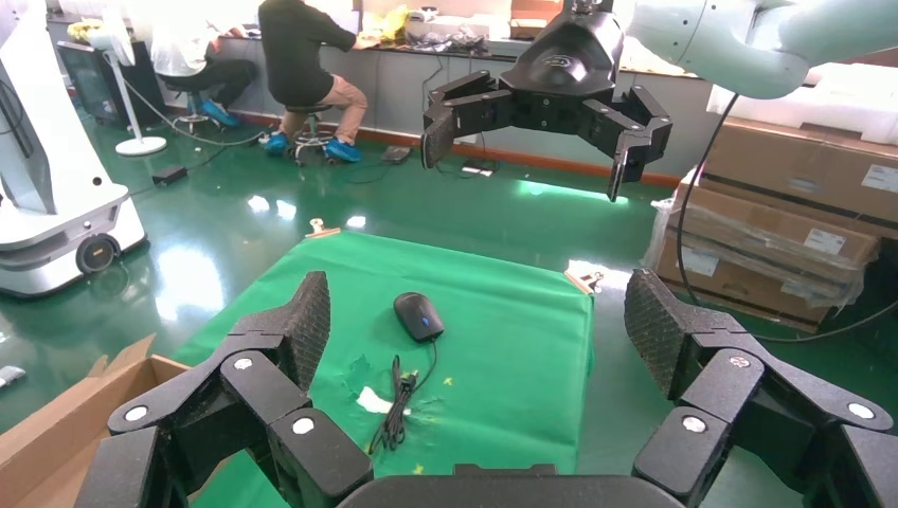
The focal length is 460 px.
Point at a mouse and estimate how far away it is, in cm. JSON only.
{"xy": [417, 315], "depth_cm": 74.5}
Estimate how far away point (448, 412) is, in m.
0.616
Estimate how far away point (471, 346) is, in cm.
71.9
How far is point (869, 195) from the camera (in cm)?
157.0
